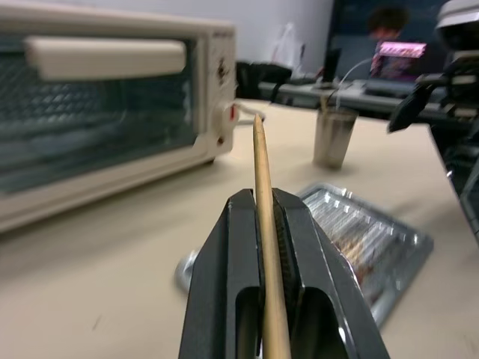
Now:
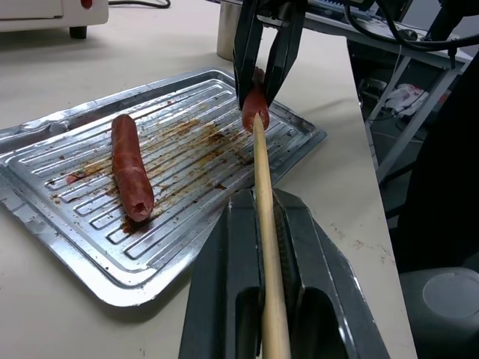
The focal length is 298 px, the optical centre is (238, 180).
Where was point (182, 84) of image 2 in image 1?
hidden
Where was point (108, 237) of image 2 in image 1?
hidden
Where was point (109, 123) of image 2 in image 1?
hidden
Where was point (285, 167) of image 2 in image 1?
[403, 278]
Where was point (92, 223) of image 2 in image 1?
hidden
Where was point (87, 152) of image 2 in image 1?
hidden
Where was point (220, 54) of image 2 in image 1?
[317, 163]
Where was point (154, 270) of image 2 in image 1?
out of view
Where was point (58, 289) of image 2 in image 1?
out of view
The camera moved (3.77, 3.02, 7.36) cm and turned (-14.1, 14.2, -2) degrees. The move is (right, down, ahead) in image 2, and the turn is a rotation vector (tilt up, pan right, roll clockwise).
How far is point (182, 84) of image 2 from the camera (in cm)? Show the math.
In image 1: hidden, so can't triangulate
Depth by eye ≈ 28.8 cm
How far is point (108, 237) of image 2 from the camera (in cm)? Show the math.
In image 1: hidden, so can't triangulate
Depth by eye ≈ 14.8 cm
